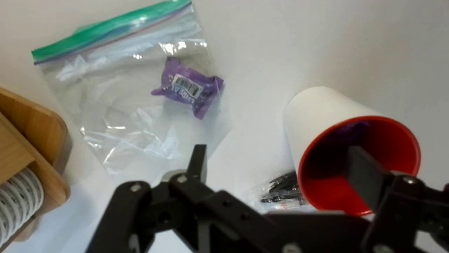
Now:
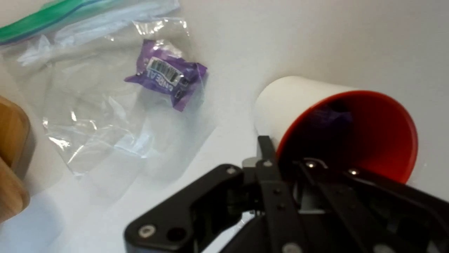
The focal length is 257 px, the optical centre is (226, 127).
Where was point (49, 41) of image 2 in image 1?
[84, 60]
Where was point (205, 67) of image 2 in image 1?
[222, 80]
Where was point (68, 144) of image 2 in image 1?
[102, 146]
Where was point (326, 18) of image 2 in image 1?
[331, 38]
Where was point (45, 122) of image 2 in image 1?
[82, 129]
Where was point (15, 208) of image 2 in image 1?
[59, 200]
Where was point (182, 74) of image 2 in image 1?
[202, 89]
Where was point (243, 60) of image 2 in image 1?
[257, 75]
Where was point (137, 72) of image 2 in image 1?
[163, 87]
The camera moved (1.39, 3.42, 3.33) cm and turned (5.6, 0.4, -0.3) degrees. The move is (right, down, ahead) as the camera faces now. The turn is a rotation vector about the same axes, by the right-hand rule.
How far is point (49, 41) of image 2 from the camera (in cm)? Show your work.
Same point in image 1: (84, 60)
Lens distortion: small
Without the rotation = (84, 60) rotated by (-5.6, -0.4, 0.3) degrees = (85, 85)
Shift in y = 85 - 41 = 44 px
Pixels from centre = 85 - 127 = -42 px
Depth = (focal length · move down - pixels from centre · move ahead) / shift = (257 · 3.42 - (-42) · 3.33) / 44 = (878.94 - (-139.86)) / 44 = 1018.8 / 44 = 23.2 cm
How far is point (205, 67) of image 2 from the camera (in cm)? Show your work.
Same point in image 1: (222, 80)
Lens distortion: small
Without the rotation = (222, 80) rotated by (-5.6, -0.4, 0.3) degrees = (220, 106)
Shift in y = 106 - 67 = 39 px
Pixels from centre = 106 - 127 = -21 px
Depth = (focal length · move down - pixels from centre · move ahead) / shift = (257 · 3.42 - (-21) · 3.33) / 39 = (878.94 - (-69.93)) / 39 = 948.87 / 39 = 24.3 cm
